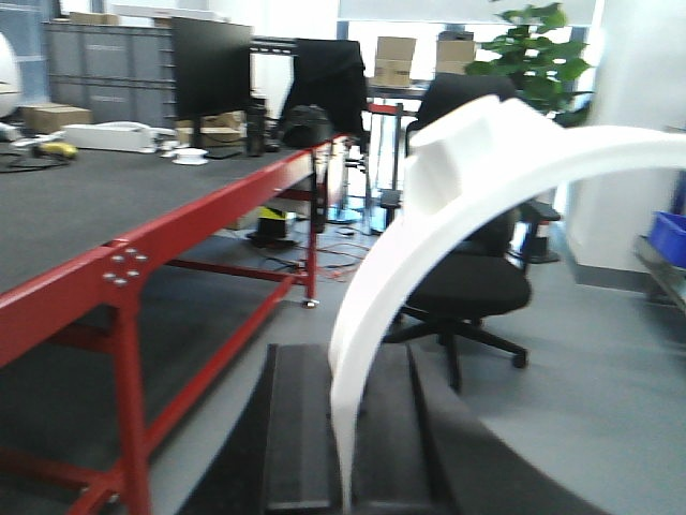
What's the range from the camera to the point at (486, 178)? Give it in cm.
Answer: 9 centimetres
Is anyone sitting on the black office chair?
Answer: No, the office chair is empty.
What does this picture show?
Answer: It shows a workshop or office space with a long red-framed table holding a monitor and other items, a black office chair, cardboard boxes and a green plant, with a curved white object close to the camera.
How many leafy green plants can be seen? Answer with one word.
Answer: One
camera to the point at (221, 396) distance pls
Give it in cm.
Answer: 193 centimetres
